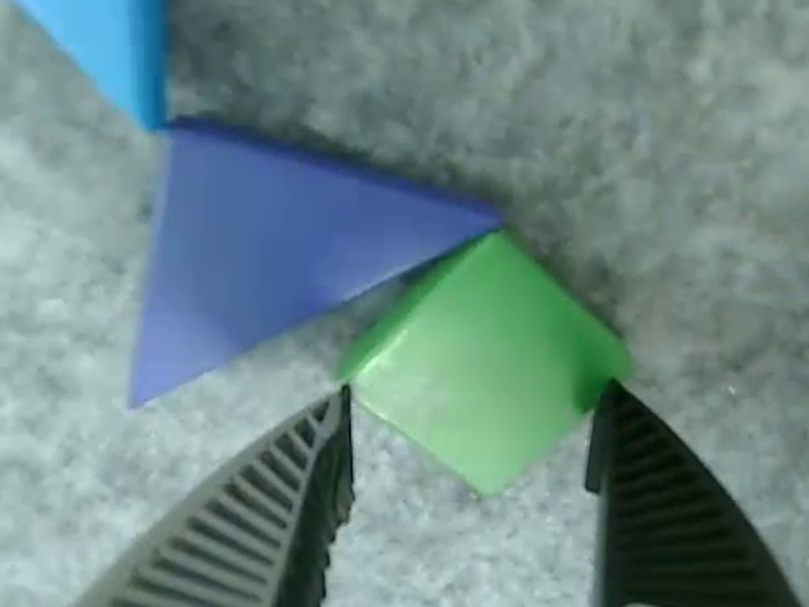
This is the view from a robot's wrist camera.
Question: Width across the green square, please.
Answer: 1.3 inches.

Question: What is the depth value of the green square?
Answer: 4.6 inches.

